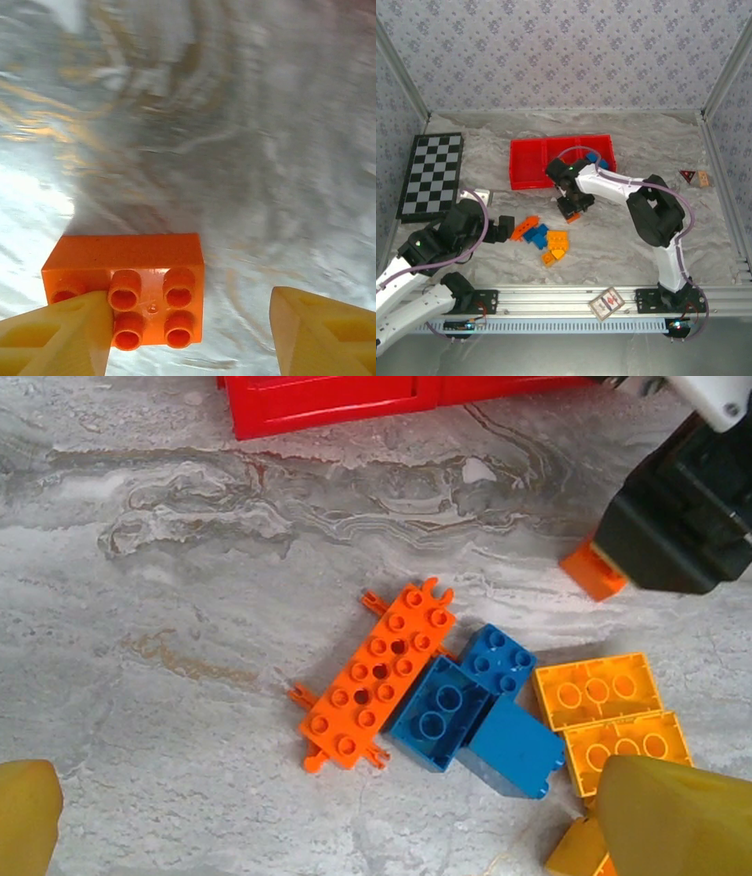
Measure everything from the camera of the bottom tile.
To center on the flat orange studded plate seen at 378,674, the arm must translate right.
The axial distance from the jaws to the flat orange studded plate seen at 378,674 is 157 mm.
